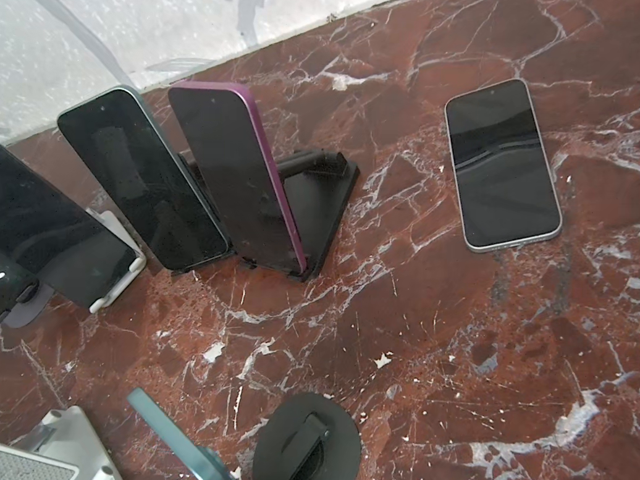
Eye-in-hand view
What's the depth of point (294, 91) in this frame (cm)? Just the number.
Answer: 49.6
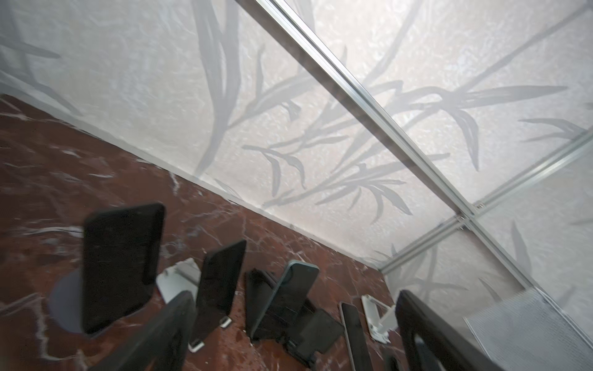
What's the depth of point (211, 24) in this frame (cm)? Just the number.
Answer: 37.1
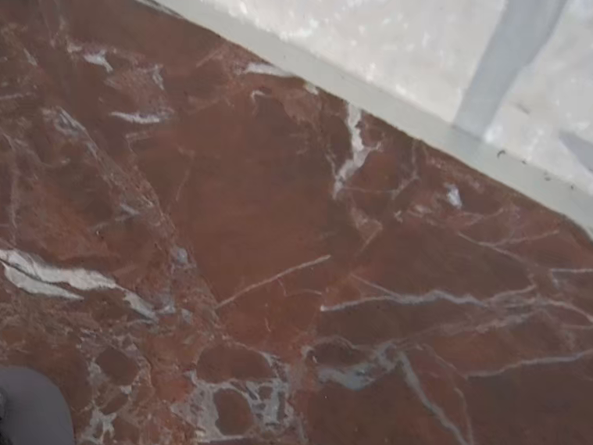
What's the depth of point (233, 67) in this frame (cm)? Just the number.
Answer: 34.2
